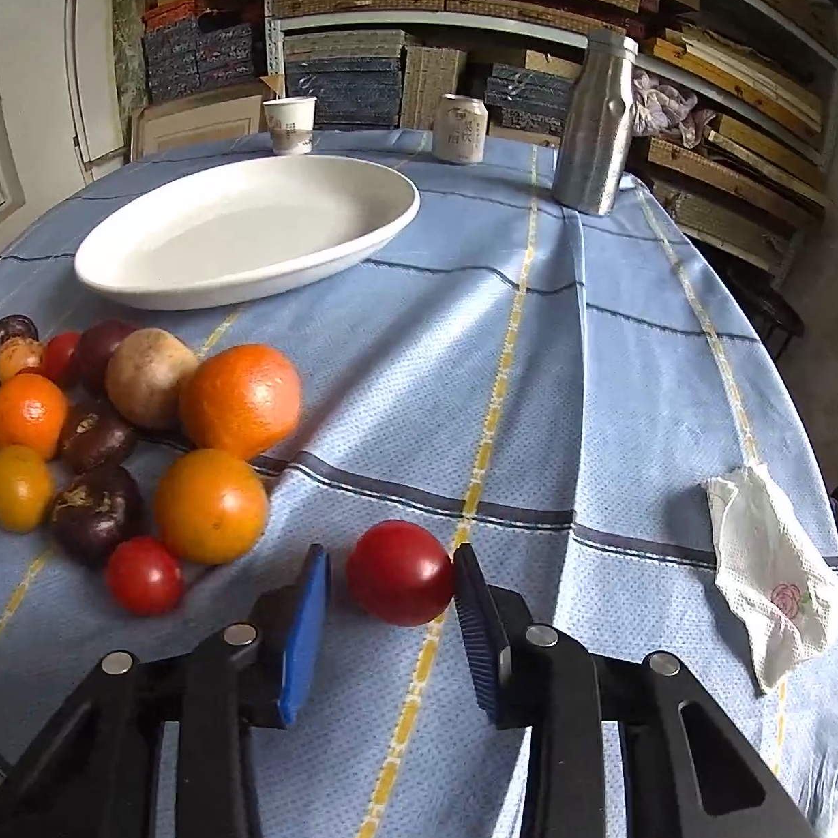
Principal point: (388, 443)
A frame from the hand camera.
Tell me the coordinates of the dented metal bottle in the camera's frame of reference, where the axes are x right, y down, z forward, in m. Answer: 0.194, -0.316, 0.276
